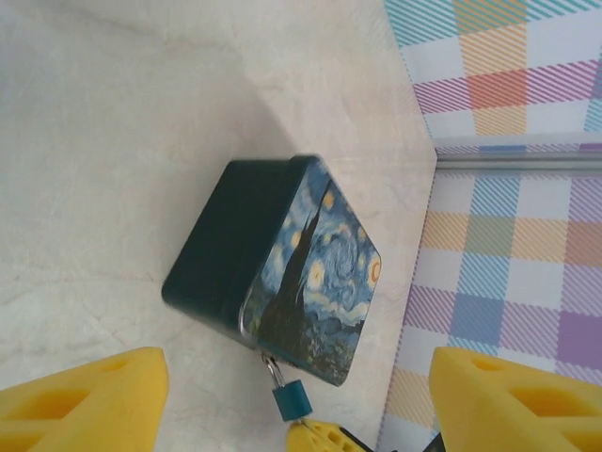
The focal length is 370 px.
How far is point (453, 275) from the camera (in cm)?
76.7
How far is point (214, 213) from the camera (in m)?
0.261
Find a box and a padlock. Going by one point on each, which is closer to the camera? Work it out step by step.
Box: pixel (282, 255), depth: about 22.9 cm
Padlock: pixel (293, 398), depth: about 26.8 cm
Compare the depths: 22.9 < 26.8
Answer: box
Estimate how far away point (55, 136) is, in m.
0.185
